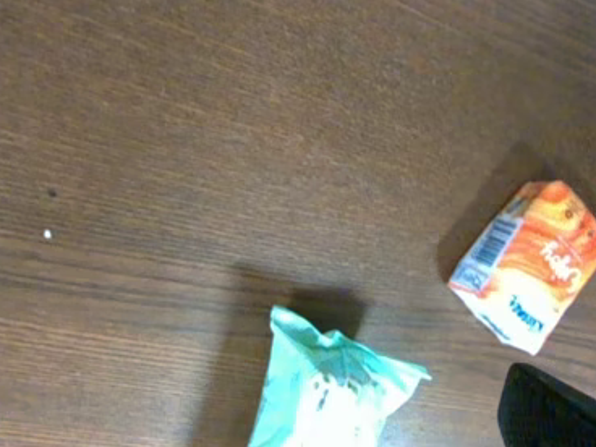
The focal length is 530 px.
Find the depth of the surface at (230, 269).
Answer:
Around 23.8 centimetres.
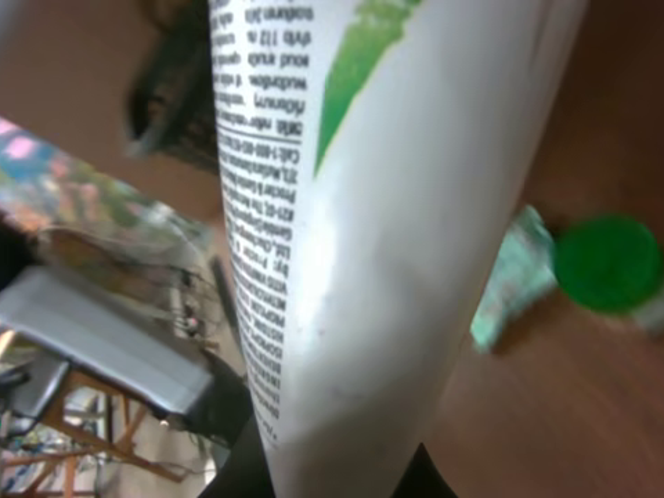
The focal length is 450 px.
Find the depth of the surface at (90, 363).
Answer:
Around 38.3 centimetres.
